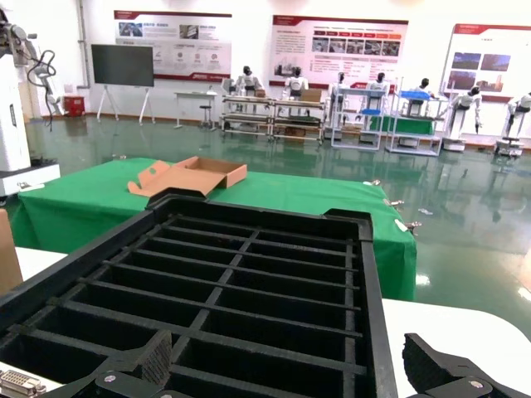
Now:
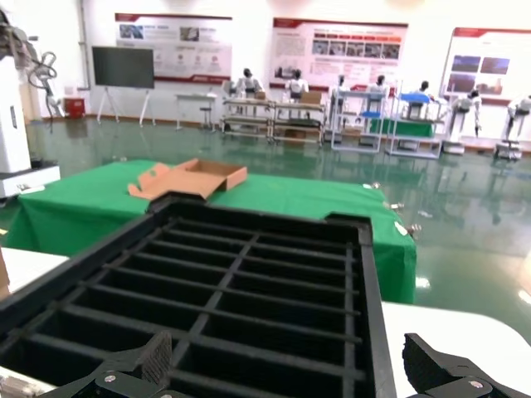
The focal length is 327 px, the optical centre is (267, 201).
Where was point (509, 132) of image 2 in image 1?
[509, 129]
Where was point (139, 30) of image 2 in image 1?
[139, 28]
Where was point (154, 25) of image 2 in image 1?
[154, 22]
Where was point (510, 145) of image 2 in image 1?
[511, 142]
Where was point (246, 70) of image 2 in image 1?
[246, 68]
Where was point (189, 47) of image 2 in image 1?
[189, 45]
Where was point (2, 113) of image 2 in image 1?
[2, 111]
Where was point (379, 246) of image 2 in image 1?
[379, 243]
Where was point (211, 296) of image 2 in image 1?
[211, 292]
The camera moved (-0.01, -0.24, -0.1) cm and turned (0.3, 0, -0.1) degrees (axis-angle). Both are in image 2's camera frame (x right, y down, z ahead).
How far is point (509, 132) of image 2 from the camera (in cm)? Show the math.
Same point in image 1: (509, 129)
Lens distortion: small
Without the rotation = (509, 129) rotated by (-0.3, 0, 0.1) degrees = (509, 131)
Parallax in y = 131 - 132 = -1 px, too small to triangulate
Depth ≈ 487.0 cm
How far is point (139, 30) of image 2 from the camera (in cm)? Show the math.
Same point in image 1: (139, 28)
Lens distortion: small
Without the rotation = (139, 28) rotated by (-0.3, 0, 0.1) degrees = (140, 30)
Parallax in x = 140 - 139 = 1 px, too small to triangulate
Depth ≈ 598.9 cm
